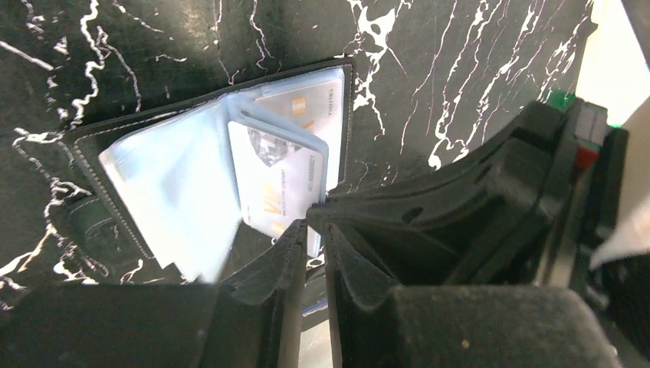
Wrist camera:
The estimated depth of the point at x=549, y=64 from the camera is 333 millimeters.
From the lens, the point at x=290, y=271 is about 88 millimeters away.
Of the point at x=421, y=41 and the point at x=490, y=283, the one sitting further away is the point at x=421, y=41.
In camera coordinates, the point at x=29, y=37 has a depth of 123 millimeters.
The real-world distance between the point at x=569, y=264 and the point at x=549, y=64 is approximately 344 millimeters.
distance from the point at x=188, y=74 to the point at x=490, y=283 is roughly 156 millimeters
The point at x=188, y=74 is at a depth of 161 millimeters.
